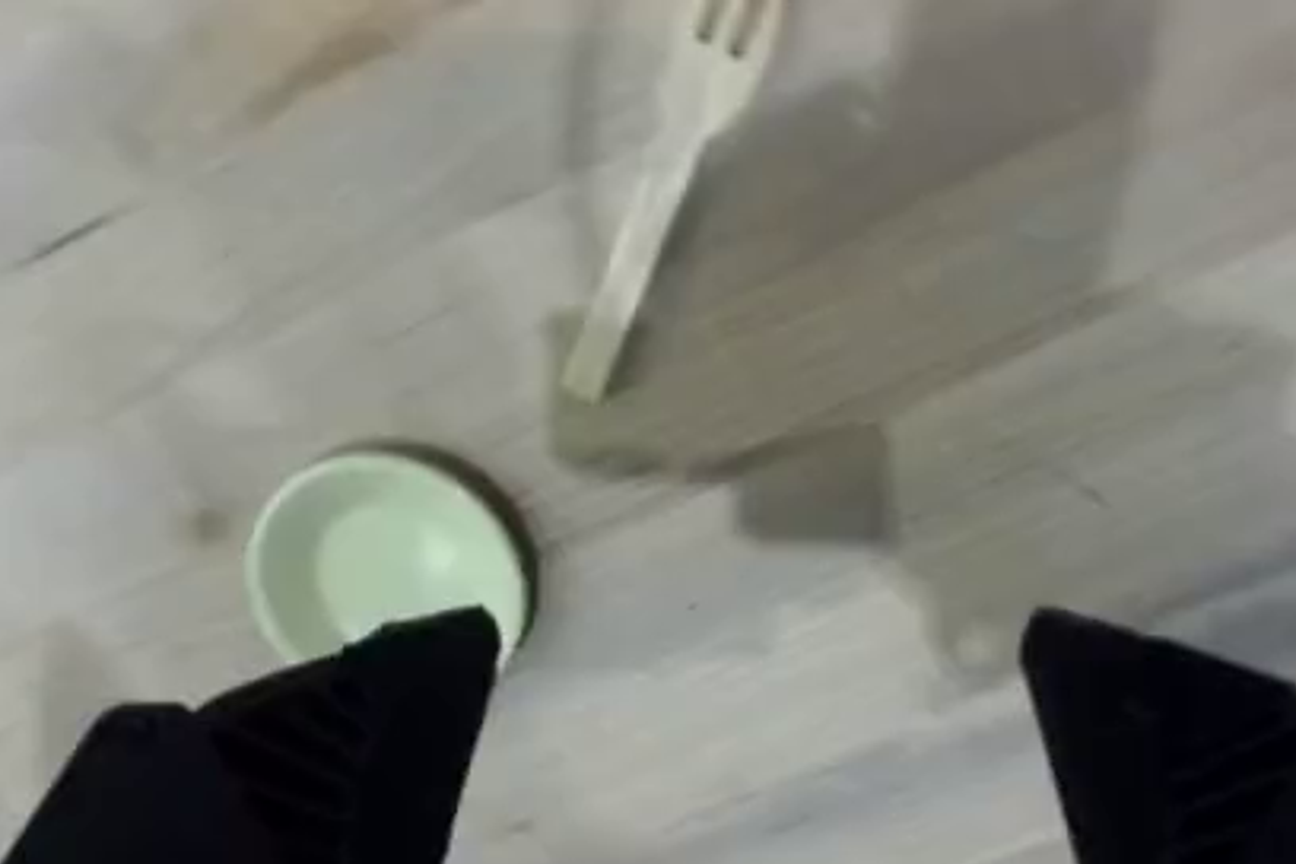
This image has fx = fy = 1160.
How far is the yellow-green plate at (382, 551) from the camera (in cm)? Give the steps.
True size ≈ 8.1 cm
Edge pixels: (246, 548), (531, 556)
Size in the image = √((531 − 246)² + (556 − 548)²) = 285 px
Depth = focal length × true size ÷ size in the image = 1160 × 8.1 ÷ 285 = 33.0 cm
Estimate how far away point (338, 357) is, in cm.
31.8
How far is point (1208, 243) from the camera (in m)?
0.292
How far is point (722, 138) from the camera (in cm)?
29.1
